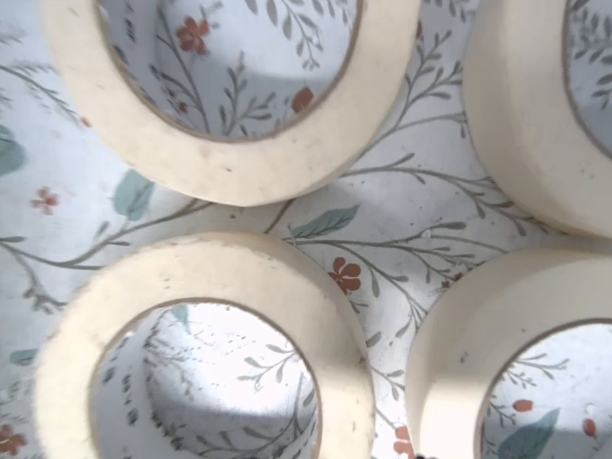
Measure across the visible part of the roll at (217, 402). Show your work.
Physical size ≈ 11.5 cm
Edge pixels: (34, 392), (373, 412)
Apparent size = √((373 − 34)² + (412 − 392)²) = 340 px
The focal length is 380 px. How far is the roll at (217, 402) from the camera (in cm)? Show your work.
Distance from the camera = focal length × physical size ÷ apparent size = 380 × 11.5 ÷ 340 = 12.9 cm
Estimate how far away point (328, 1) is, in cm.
14.9
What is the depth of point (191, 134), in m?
0.12
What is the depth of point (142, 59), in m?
0.14
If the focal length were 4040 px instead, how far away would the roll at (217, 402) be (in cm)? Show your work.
Distance from the camera = focal length × physical size ÷ apparent size = 4040 × 11.5 ÷ 340 = 136.6 cm
